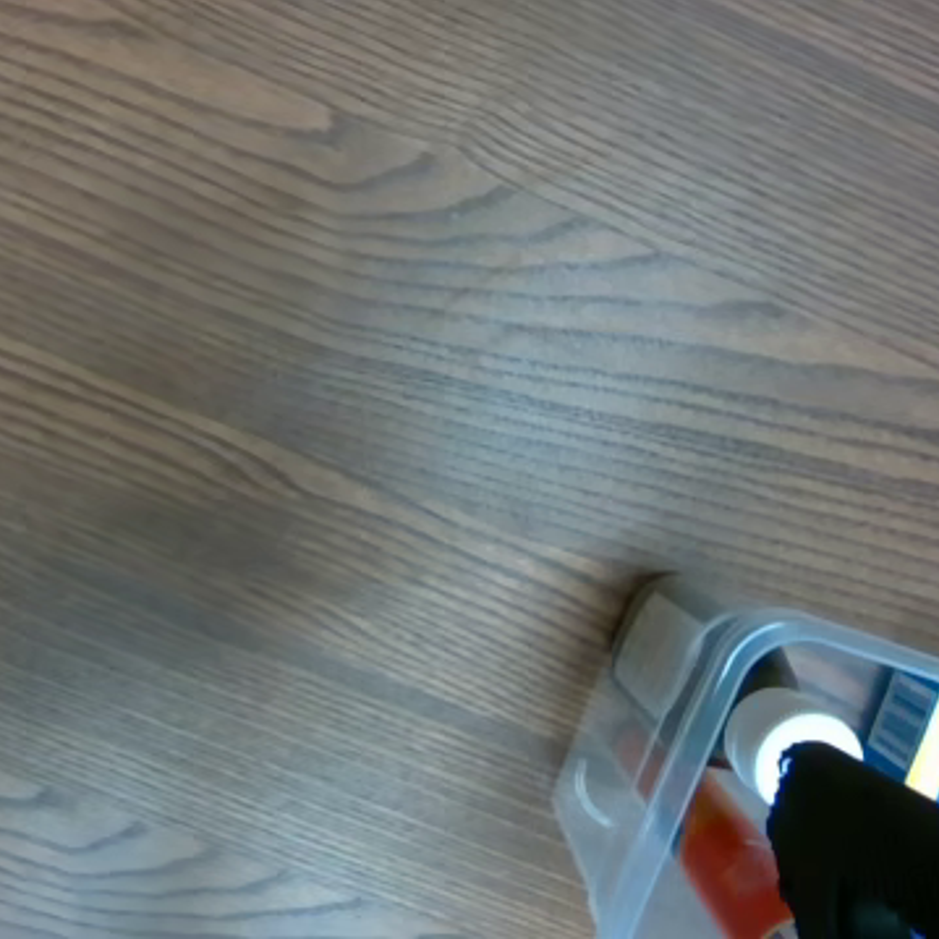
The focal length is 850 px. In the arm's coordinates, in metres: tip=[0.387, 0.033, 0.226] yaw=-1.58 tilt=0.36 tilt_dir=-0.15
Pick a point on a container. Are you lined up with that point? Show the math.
Container: at (694, 642)
Going straight down, the gripper lands at: (331, 498)
Error right in the picture ~ 0.112 m
Error up in the picture ~ -0.035 m
Picture right, in the arm's axes = (cos(yaw), sin(yaw)) = (cos(-1.58), sin(-1.58)) = (-0.009, -1.000)
Picture up, in the arm's axes = (-sin(yaw), cos(yaw)) = (1.000, -0.009)
Move = error right * picture right + error up * picture up = 0.112 * (-0.009, -1.000) + (-0.035) * (1.000, -0.009) = (-0.036, -0.112) m
New position = tip + move = (0.387, 0.033) + (-0.036, -0.112) = (0.351, -0.079) m
Length of the move = sqrt((-0.036)**2 + (-0.112)**2) = 0.118 m
Lined up (within 0.02 m)? 0.118 >= 0.02, so no
